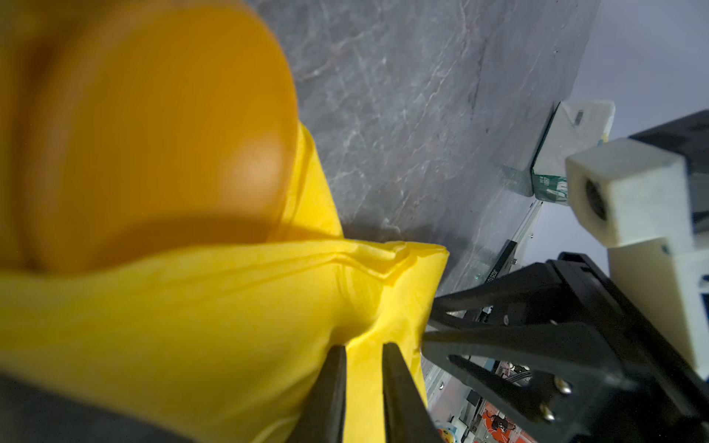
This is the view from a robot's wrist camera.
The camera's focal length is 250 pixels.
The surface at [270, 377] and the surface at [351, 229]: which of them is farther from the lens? the surface at [351, 229]
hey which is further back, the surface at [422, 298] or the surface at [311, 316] the surface at [422, 298]
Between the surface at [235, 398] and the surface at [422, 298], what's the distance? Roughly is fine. roughly 98 millimeters
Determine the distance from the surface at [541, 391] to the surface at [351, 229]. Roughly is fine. roughly 126 millimeters
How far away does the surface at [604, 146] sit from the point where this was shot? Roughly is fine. roughly 102 millimeters
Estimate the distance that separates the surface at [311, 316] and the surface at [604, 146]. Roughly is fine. roughly 130 millimeters
